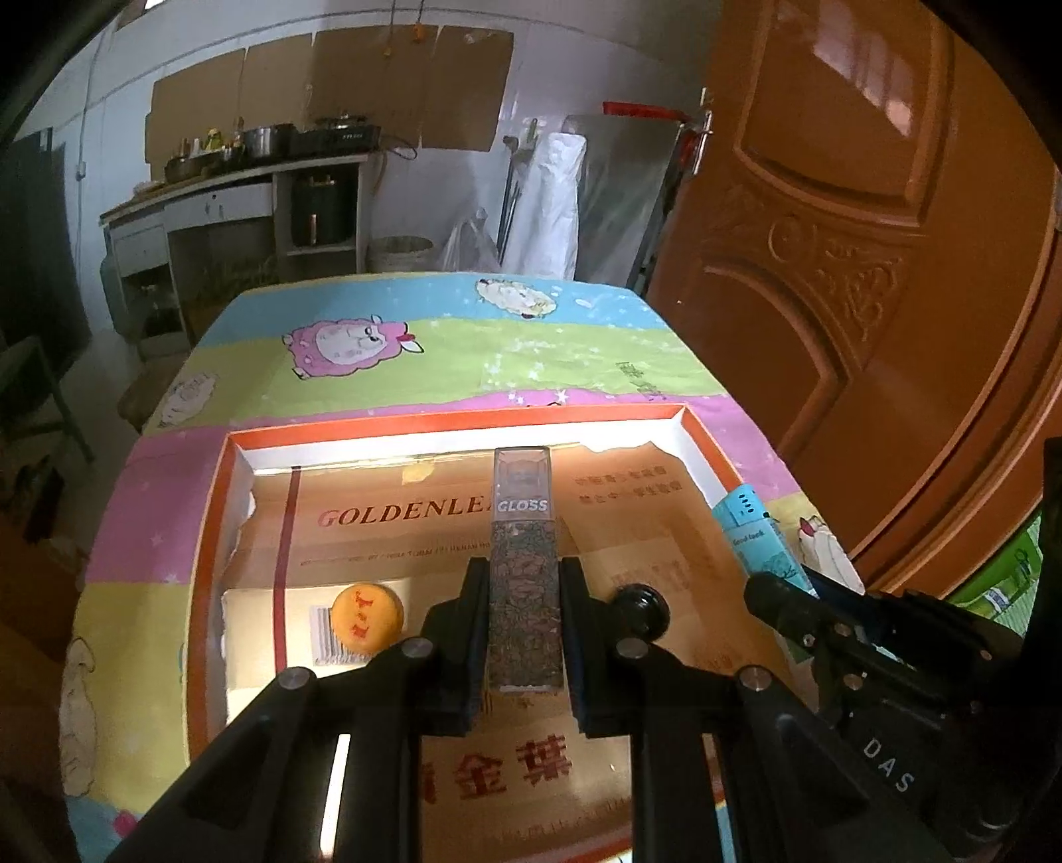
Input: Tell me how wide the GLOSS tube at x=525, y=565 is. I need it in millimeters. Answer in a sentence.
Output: The GLOSS tube at x=525, y=565 has a width of 19 millimeters.
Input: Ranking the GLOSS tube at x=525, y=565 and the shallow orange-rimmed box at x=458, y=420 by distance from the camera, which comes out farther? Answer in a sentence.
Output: Of the GLOSS tube at x=525, y=565 and the shallow orange-rimmed box at x=458, y=420, the more distant from the viewpoint is the shallow orange-rimmed box.
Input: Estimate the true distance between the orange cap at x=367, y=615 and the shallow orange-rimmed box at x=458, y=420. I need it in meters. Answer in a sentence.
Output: A string stretched from the orange cap at x=367, y=615 to the shallow orange-rimmed box at x=458, y=420 would measure 0.122 meters.
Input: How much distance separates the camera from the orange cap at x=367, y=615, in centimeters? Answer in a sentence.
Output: Looking through the camera, the orange cap at x=367, y=615 is about 15.1 centimeters away.
